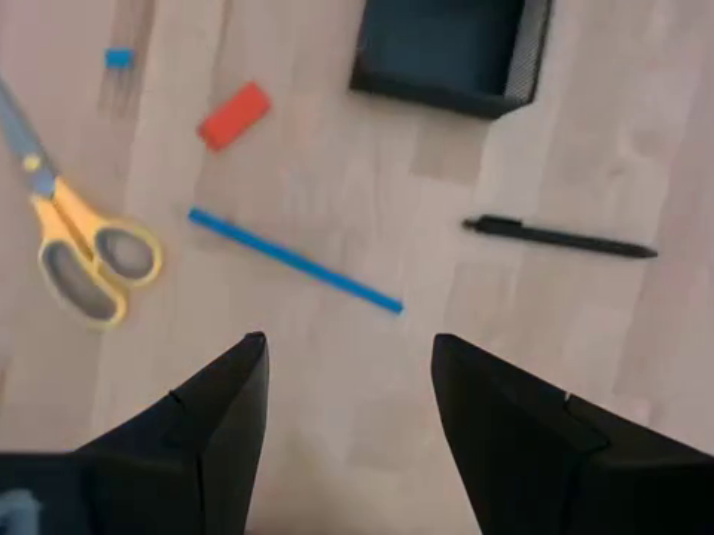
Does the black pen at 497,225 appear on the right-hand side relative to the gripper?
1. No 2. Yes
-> 2
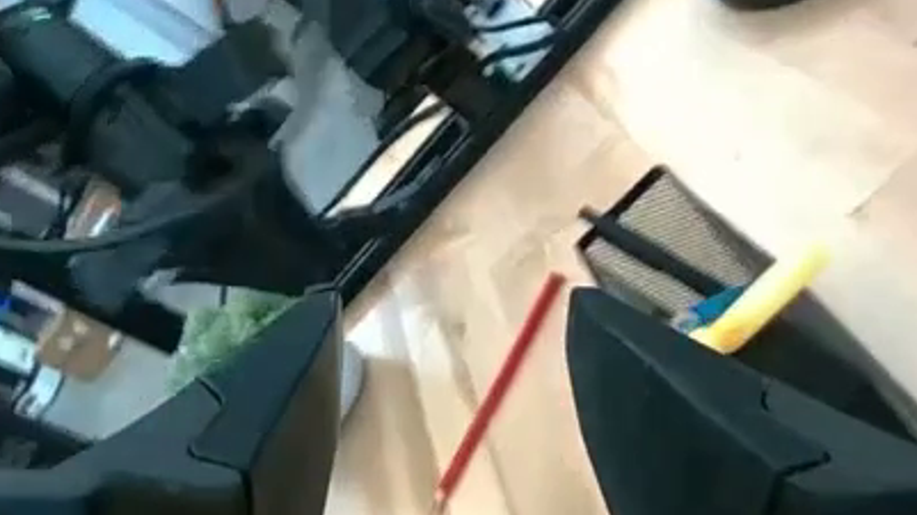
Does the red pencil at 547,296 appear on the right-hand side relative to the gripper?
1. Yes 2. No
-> 1
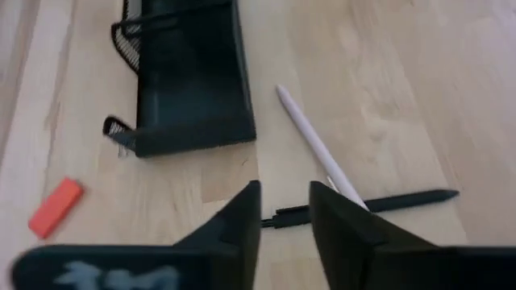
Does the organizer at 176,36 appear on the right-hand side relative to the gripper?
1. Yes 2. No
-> 2
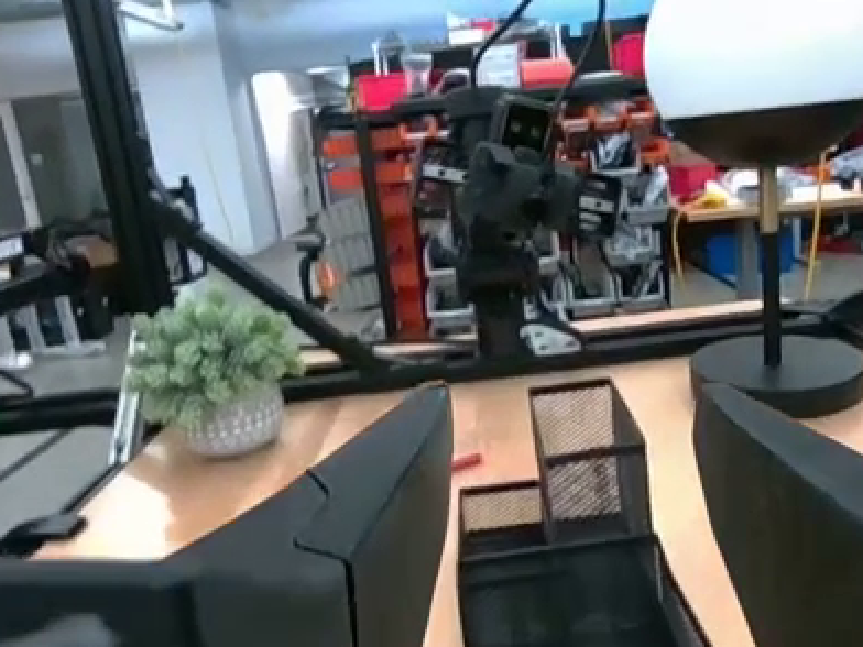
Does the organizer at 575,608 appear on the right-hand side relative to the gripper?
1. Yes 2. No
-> 1
